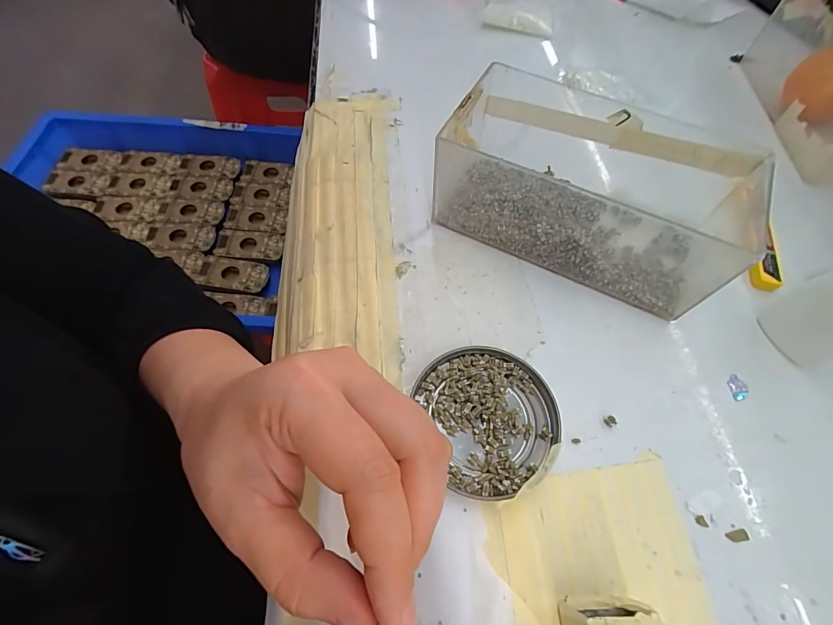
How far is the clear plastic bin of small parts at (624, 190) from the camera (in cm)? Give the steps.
Opposite edges: (437, 135), (764, 253)
Actual size: about 23.2 cm
Size in the image = sqrt((764 - 437)^2 + (253 - 135)^2) = 348 px
Focal length: about 400 px
Depth = focal length * actual size / size in the image = 400 * 23.2 / 348 = 26.7 cm
